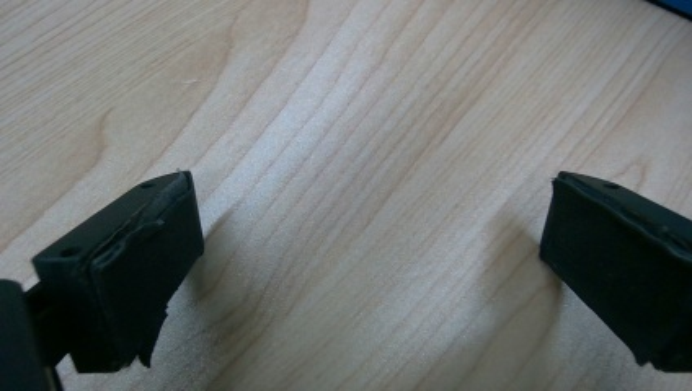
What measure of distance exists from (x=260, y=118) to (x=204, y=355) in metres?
0.068

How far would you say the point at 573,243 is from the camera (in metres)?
0.076

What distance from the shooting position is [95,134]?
0.354ft

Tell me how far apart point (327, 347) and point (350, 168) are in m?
0.049

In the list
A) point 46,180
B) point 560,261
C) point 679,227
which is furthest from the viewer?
point 46,180

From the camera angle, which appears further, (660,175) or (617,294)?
(660,175)

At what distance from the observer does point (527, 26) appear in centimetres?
12.4

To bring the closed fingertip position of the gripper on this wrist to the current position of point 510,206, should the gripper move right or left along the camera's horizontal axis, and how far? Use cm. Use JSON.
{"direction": "right", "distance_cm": 3.6}

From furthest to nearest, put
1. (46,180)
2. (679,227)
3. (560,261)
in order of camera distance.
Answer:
1. (46,180)
2. (560,261)
3. (679,227)

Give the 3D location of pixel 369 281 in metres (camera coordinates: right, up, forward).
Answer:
(0.006, -0.022, 0.092)

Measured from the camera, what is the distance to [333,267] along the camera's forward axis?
94mm

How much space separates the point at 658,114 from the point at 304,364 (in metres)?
0.130

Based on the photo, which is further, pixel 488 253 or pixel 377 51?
pixel 377 51

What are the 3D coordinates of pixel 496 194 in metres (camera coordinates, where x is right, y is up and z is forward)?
(0.043, 0.000, 0.101)

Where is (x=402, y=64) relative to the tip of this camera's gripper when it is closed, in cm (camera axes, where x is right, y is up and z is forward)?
(0.9, 4.6, 0.6)

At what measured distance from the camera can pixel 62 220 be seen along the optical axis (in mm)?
98

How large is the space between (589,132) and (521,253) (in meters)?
0.047

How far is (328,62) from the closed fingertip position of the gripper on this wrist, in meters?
0.049

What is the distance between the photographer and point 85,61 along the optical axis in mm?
118

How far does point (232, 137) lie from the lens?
108 millimetres

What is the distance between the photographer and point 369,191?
101mm

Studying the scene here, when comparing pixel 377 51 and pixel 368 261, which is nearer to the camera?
pixel 368 261

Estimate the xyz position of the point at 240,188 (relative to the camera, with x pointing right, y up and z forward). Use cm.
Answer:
(-3.0, 0.2, 10.2)

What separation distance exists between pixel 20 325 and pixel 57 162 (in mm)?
76

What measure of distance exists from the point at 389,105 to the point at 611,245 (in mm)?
69

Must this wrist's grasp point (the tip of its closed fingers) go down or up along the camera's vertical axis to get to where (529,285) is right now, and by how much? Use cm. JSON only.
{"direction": "down", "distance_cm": 2.2}

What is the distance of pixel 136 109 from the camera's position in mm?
111
